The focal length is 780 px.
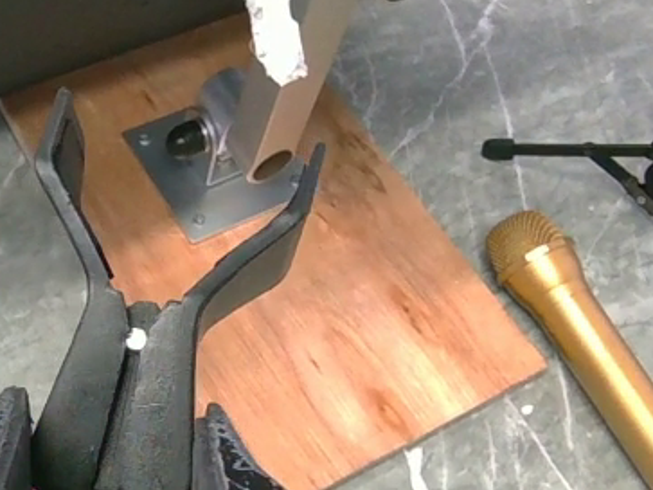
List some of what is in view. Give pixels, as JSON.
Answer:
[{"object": "metal bracket", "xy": [310, 83]}]

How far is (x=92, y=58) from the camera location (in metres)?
0.536

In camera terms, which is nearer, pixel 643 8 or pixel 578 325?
pixel 578 325

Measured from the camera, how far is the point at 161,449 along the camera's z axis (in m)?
0.118

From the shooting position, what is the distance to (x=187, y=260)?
1.590 feet

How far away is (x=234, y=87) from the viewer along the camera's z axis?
476 millimetres

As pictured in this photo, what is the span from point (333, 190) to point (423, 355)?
12.8 centimetres

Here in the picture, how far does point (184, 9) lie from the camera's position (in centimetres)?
52.5

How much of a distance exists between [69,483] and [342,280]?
15.47 inches

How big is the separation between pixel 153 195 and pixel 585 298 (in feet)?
0.895

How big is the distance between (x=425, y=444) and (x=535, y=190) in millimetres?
218

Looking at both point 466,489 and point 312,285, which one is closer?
point 466,489

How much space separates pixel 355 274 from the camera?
0.509 metres

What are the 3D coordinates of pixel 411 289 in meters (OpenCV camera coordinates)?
(0.051, 0.029, 0.512)

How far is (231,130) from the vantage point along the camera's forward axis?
1.519 ft

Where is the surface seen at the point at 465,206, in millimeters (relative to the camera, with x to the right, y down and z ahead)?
(92, -25, 577)

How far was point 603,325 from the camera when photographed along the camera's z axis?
1.644 feet
